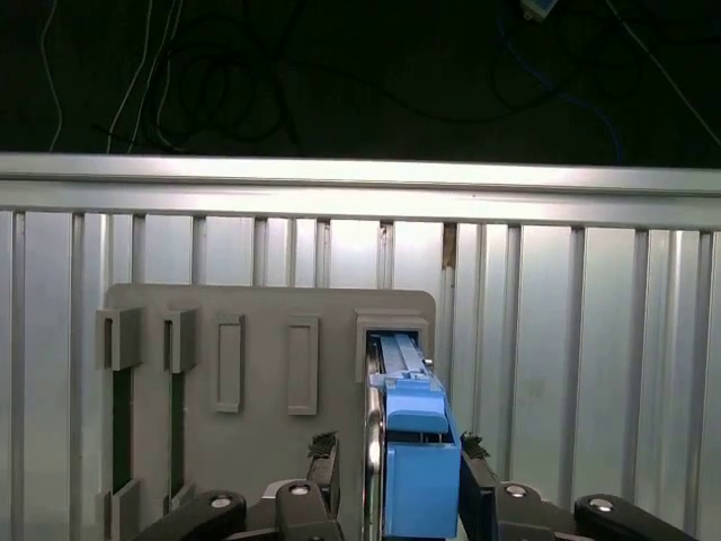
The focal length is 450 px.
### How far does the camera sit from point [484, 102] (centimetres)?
About 108.9 cm.

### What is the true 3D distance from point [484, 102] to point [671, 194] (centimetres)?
About 90.5 cm.

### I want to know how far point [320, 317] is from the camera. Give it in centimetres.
About 27.3 cm.

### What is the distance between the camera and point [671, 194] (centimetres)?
About 27.4 cm.

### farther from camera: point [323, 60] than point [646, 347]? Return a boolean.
True

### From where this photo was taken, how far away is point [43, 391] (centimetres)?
About 28.9 cm.

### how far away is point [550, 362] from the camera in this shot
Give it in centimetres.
About 28.0 cm.

